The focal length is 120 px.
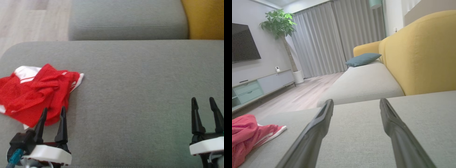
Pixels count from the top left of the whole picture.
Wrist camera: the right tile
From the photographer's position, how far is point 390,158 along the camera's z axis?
20.0 cm

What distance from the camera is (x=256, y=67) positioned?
2729 mm

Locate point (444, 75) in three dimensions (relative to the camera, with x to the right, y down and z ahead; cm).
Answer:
(45.5, -4.0, 47.5)

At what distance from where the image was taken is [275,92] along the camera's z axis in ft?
10.305

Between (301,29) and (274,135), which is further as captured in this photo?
(301,29)

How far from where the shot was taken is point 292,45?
4.098 meters

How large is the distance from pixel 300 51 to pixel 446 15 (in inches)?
167.70

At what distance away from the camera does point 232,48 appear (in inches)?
88.93

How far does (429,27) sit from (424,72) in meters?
0.192

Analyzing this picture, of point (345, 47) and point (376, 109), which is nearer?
point (376, 109)

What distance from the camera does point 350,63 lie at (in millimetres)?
1816

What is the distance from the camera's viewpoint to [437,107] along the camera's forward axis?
310 mm

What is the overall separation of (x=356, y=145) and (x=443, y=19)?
0.587 meters

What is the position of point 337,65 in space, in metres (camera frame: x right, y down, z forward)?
(-0.227, -0.630, 4.004)

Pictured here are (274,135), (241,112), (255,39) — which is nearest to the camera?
(274,135)

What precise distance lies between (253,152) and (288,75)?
9.892ft

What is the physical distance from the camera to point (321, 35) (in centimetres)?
386.1
